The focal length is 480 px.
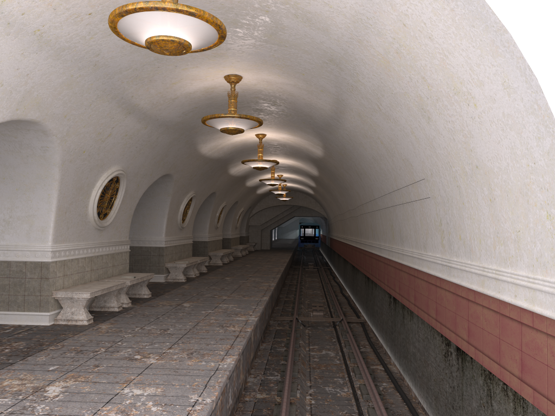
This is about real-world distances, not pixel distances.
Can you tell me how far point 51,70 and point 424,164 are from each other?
4516mm

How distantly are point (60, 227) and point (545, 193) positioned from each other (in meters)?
6.93

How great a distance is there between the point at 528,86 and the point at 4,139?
6.57m

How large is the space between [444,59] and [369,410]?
4.84 meters

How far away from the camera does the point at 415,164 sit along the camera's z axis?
6.10 meters

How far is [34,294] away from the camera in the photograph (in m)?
7.42

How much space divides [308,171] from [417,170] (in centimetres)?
1232

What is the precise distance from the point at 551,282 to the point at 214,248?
18.2m

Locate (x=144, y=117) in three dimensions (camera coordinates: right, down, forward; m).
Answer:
(-2.31, -1.59, 8.40)

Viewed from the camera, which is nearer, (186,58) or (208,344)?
(208,344)

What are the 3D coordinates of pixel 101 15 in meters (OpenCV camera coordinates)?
(-1.89, -2.06, 5.16)

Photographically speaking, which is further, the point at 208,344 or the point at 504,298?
the point at 208,344

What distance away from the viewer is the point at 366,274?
12947 millimetres

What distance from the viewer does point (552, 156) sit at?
298cm

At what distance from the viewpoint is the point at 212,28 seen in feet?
13.4

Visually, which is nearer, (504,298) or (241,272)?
(504,298)

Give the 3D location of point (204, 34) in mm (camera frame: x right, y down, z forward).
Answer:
(-626, -1492, 4128)

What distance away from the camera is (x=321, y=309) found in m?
14.1

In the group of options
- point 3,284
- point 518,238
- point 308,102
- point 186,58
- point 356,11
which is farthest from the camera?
point 308,102

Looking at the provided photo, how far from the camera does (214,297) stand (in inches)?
417

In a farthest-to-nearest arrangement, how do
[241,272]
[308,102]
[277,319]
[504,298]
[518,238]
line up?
[241,272] → [277,319] → [308,102] → [504,298] → [518,238]

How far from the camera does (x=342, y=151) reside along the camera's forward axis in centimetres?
1051

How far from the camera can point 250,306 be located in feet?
30.7
